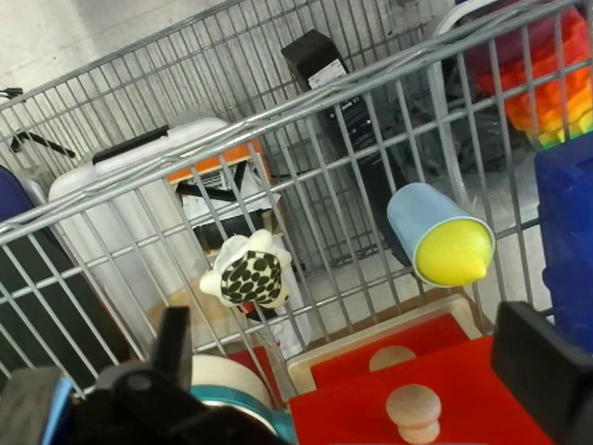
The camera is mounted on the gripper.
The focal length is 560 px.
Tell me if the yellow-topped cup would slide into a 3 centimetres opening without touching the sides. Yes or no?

no

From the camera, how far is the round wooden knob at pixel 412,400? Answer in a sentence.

Measured from the camera, the round wooden knob at pixel 412,400 is 25.5 centimetres away.

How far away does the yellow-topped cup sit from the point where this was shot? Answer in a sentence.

The yellow-topped cup has a depth from the camera of 32.2 centimetres.

